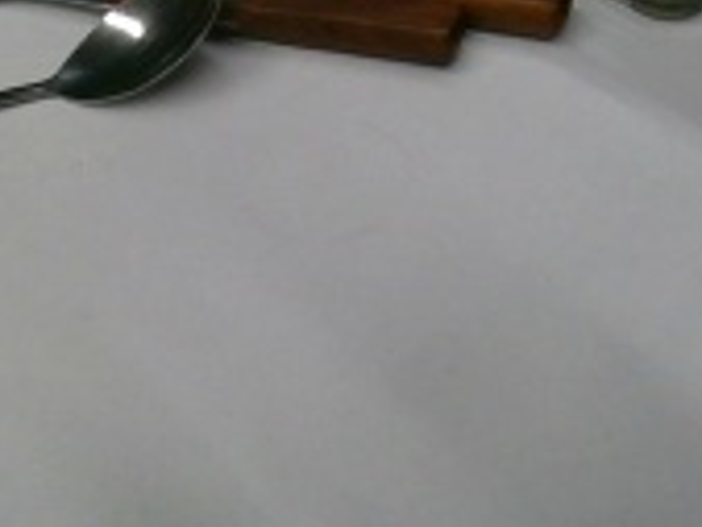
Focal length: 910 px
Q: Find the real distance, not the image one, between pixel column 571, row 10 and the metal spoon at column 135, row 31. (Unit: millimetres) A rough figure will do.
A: 111
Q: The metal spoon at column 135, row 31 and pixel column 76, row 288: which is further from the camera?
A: metal spoon at column 135, row 31
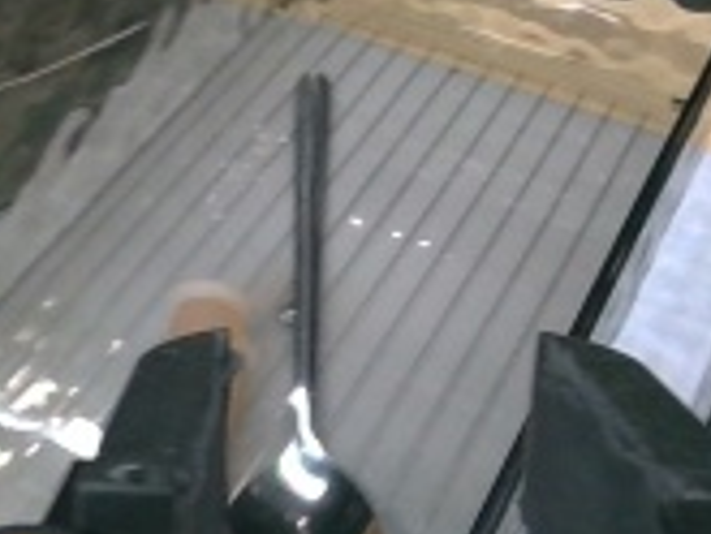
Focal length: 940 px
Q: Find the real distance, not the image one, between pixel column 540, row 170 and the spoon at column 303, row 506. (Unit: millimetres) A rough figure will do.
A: 127
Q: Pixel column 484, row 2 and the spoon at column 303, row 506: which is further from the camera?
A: pixel column 484, row 2
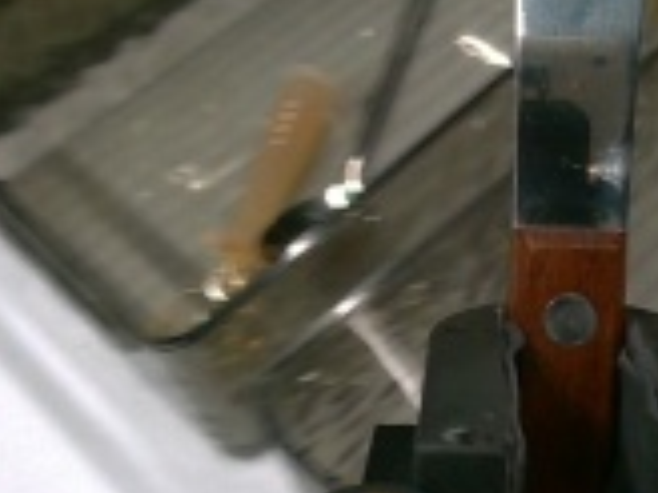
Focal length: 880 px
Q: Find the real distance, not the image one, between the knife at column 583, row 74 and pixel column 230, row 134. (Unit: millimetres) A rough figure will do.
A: 268
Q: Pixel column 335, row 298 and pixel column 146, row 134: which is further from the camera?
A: pixel column 146, row 134
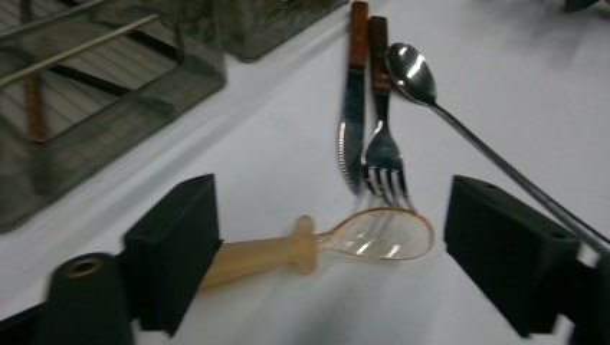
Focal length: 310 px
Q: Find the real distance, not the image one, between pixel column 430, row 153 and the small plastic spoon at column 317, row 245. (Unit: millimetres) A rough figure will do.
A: 102
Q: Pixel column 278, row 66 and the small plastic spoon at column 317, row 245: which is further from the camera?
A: pixel column 278, row 66
